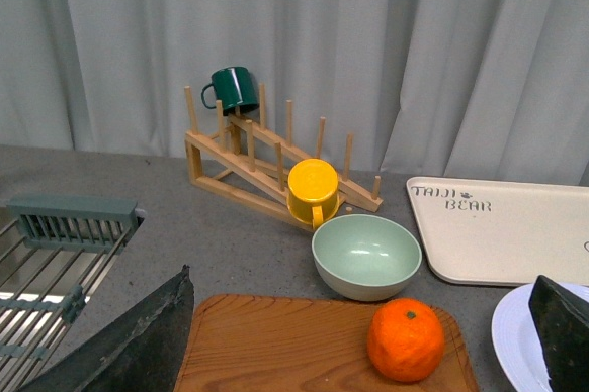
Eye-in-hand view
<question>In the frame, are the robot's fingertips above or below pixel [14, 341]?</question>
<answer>above</answer>
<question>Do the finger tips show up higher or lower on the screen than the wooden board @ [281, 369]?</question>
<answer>higher</answer>
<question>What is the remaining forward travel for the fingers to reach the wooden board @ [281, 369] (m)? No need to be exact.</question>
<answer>0.20 m</answer>
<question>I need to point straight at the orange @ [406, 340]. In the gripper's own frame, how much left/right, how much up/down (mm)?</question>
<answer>right: 68 mm, then down: 217 mm</answer>
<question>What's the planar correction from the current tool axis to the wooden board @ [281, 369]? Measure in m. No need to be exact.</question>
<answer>left: 0.05 m, then down: 0.27 m</answer>
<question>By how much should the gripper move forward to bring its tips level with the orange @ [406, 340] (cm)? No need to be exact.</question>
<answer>18 cm</answer>
